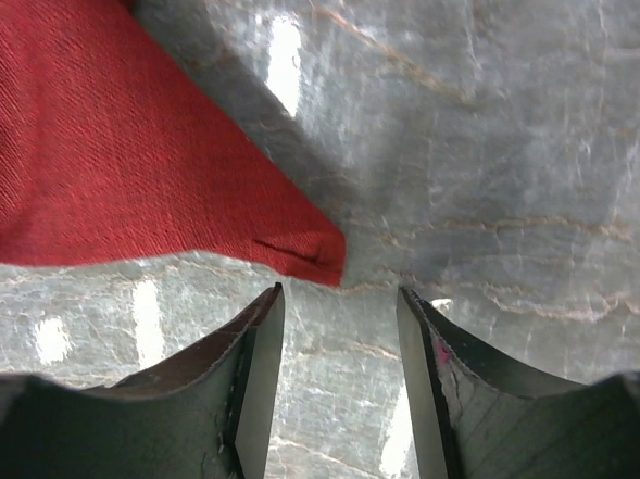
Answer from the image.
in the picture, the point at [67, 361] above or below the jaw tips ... Below
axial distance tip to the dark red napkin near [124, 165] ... 1 centimetre
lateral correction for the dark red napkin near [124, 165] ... Left
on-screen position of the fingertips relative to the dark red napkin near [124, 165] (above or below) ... Below
